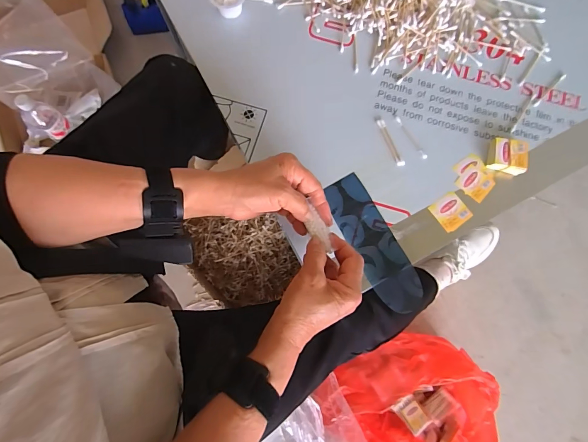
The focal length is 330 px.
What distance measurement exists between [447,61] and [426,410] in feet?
2.329

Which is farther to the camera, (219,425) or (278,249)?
(278,249)

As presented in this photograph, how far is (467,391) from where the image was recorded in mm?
692

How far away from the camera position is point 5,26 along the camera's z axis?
0.872m

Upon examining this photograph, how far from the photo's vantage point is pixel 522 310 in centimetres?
87.8

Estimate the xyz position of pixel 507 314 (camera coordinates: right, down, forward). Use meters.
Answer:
(0.570, 0.248, 0.876)

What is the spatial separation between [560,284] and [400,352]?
1.667 feet

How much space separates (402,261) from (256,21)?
1.403ft

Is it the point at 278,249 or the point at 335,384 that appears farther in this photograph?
the point at 278,249

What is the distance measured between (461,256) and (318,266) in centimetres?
58.5

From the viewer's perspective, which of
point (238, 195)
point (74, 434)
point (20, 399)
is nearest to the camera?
point (20, 399)

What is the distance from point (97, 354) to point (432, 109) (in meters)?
0.501

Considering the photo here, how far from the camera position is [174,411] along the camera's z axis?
0.311 meters

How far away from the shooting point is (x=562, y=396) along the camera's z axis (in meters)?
0.830

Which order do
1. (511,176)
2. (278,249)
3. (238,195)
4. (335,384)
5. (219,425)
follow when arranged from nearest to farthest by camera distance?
(219,425) < (238,195) < (511,176) < (335,384) < (278,249)

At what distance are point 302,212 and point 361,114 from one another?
0.220 m

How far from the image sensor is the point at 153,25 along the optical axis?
3.142 ft

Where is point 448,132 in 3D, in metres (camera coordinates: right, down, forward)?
(0.224, -0.128, 0.476)

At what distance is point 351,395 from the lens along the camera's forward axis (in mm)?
718

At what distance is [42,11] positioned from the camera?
2.984ft

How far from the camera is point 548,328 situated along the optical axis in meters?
0.870

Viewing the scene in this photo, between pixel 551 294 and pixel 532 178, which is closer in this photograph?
pixel 532 178

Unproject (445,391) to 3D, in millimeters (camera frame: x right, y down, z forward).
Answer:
(344, 385, 744)
